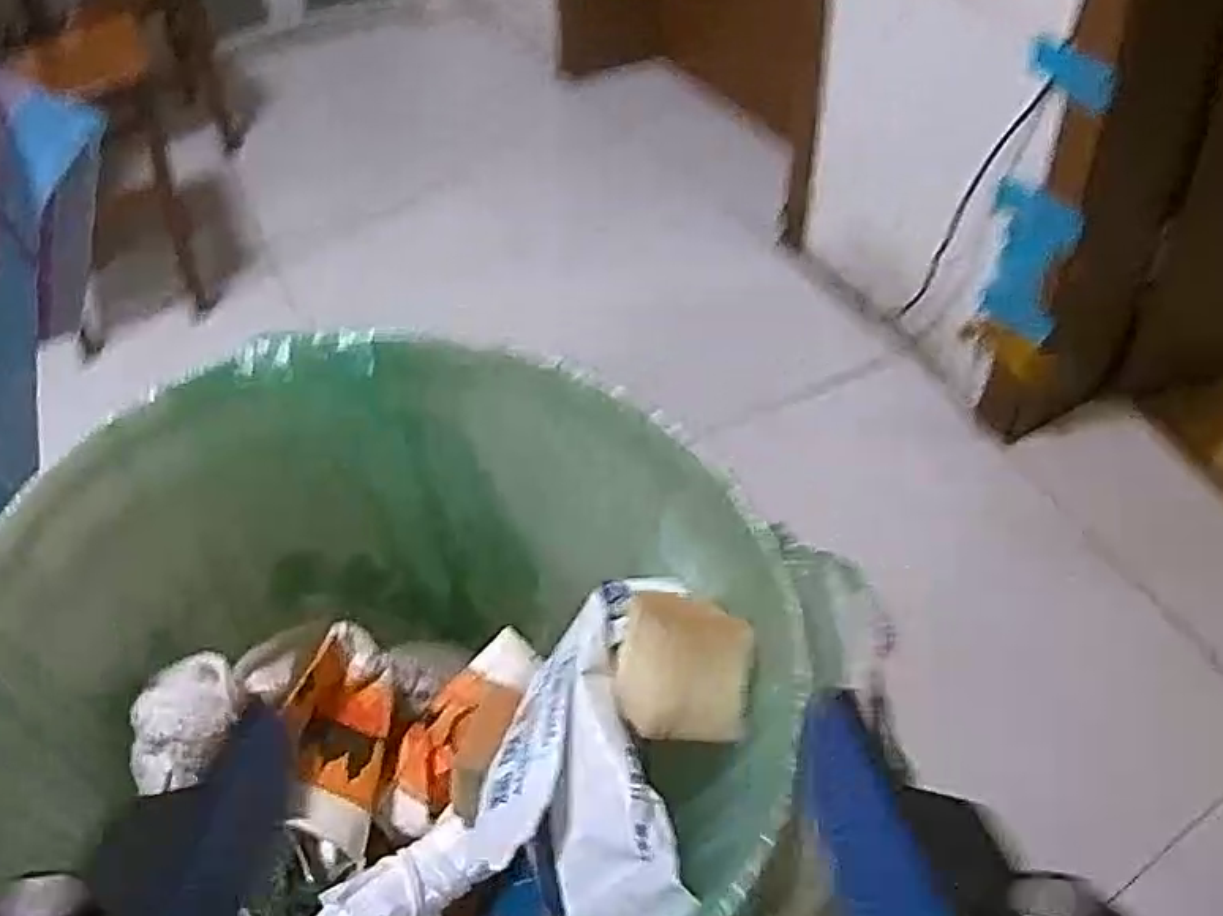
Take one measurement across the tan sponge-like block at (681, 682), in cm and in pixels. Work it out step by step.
True size ~ 4.0 cm
Edge pixels: (678, 743), (687, 595)
Apparent size = sqrt((687 - 678)**2 + (743 - 595)**2) = 148 px
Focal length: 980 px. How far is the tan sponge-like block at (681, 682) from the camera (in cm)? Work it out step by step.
Depth = focal length * true size / apparent size = 980 * 4.0 / 148 = 26.5 cm
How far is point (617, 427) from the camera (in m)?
0.292
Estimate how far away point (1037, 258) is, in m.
1.066
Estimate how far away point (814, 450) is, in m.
1.253
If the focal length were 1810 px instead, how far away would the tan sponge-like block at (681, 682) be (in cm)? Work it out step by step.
Depth = focal length * true size / apparent size = 1810 * 4.0 / 148 = 48.9 cm
